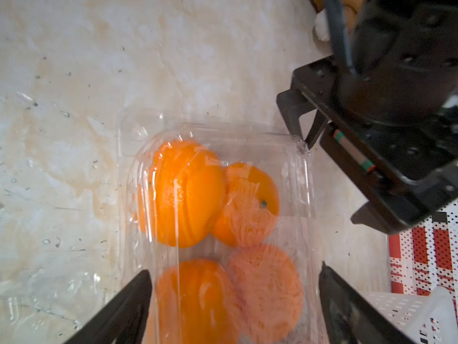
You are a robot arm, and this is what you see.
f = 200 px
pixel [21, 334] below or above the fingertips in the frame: below
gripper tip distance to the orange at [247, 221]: 76 mm
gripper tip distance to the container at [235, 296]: 72 mm
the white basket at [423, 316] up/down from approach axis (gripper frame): 148 mm down
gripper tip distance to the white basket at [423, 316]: 271 mm
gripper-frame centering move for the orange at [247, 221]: 12 mm right, 23 mm down
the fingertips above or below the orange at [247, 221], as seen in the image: below
